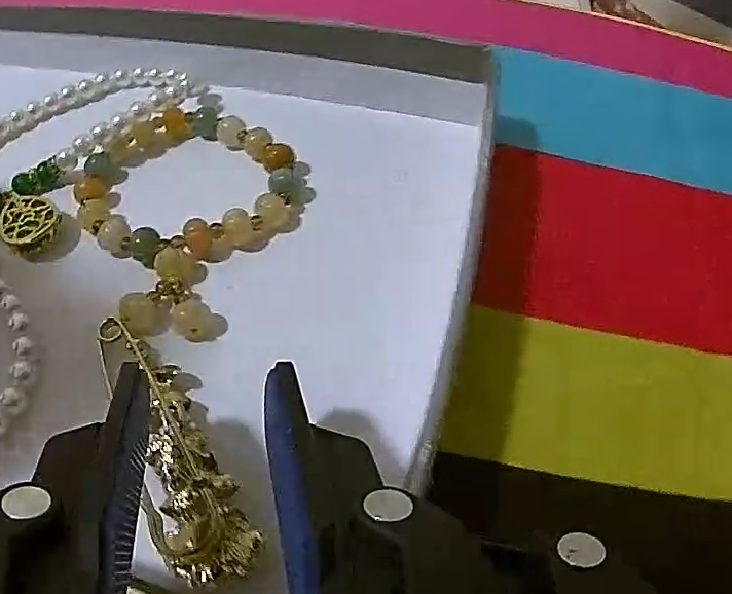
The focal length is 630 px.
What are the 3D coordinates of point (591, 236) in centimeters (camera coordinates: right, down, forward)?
(7.0, -1.7, 18.6)

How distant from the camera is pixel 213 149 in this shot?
19.6 cm

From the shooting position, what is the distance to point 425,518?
8.1 cm

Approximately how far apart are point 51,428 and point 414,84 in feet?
0.494

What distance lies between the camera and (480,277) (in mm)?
176

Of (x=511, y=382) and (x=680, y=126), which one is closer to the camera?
(x=511, y=382)

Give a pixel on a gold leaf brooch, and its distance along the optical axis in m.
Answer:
[197, 497], 0.122 m

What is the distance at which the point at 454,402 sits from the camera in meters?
0.153

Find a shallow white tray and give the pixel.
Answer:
(460, 270)

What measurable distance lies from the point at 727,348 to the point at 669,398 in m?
0.029

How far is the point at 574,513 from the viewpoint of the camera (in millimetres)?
137

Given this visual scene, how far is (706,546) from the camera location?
0.431 ft

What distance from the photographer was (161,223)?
0.177 metres

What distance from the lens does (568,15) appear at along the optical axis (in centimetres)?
26.3

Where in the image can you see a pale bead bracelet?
(203, 209)

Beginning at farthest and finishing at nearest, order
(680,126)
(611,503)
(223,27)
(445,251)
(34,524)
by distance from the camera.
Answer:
(680,126), (223,27), (445,251), (611,503), (34,524)

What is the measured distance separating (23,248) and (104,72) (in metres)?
0.095

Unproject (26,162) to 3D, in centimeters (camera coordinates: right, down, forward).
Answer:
(-11.6, -4.6, 19.2)

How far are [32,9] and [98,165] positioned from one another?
9.0 cm

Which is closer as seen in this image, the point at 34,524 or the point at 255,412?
the point at 34,524
